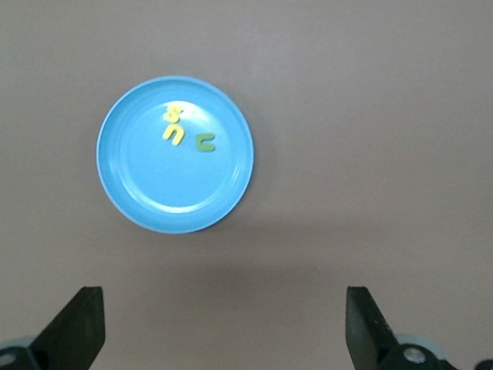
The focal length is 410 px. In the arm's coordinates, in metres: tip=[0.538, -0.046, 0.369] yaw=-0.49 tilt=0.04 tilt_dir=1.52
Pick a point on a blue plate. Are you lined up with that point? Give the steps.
Blue plate: at (154, 194)
Going straight down, the gripper lands at: (249, 173)
Gap right in the picture ≈ -0.124 m
Gap up in the picture ≈ -0.029 m
Picture right, in the arm's axes = (cos(yaw), sin(yaw)) = (cos(-0.49), sin(-0.49)) = (0.882, -0.471)
Picture up, in the arm's axes = (-sin(yaw), cos(yaw)) = (0.471, 0.882)
Move = gap right * picture right + gap up * picture up = -0.124 * (0.882, -0.471) + (-0.029) * (0.471, 0.882) = (-0.123, 0.033) m
Target = tip + move = (0.538, -0.046) + (-0.123, 0.033) = (0.415, -0.013) m
Length of the move = sqrt((-0.123)^2 + 0.033^2) = 0.127 m
Lined up (within 0.02 m)? 0.127 >= 0.02, so no
